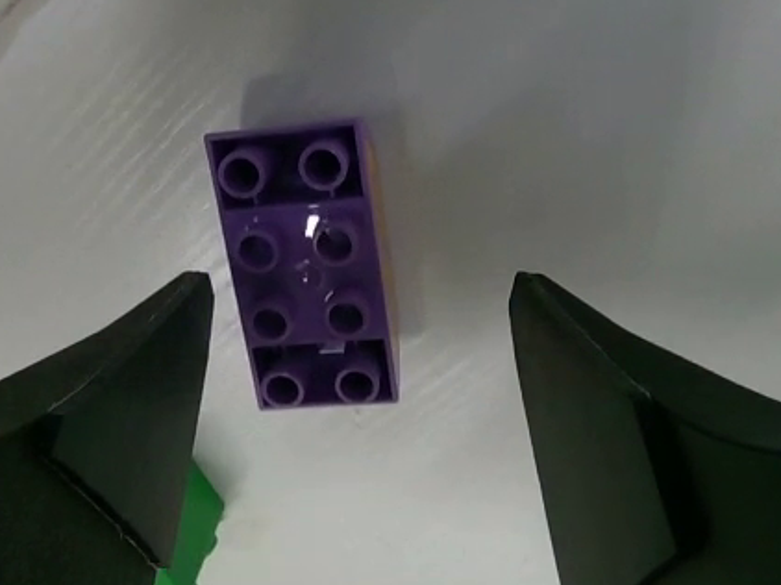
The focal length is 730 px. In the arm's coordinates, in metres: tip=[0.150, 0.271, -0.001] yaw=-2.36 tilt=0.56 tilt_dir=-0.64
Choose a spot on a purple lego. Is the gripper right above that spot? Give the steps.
Purple lego: at (295, 187)
Going straight down, the gripper lands at: (358, 292)
Offset right in the picture ~ -0.013 m
Offset up in the picture ~ 0.021 m
Picture right, in the arm's axes = (cos(yaw), sin(yaw)) = (cos(-2.36), sin(-2.36)) = (-0.710, -0.704)
Picture up, in the arm's axes = (-sin(yaw), cos(yaw)) = (0.704, -0.710)
Move = offset right * picture right + offset up * picture up = -0.013 * (-0.710, -0.704) + 0.021 * (0.704, -0.710) = (0.024, -0.006) m
Target = tip + move = (0.150, 0.271) + (0.024, -0.006) = (0.174, 0.265) m
Distance to move = sqrt(0.024**2 + (-0.006)**2) = 0.025 m
Lined up (within 0.02 m)? 0.025 >= 0.02, so no
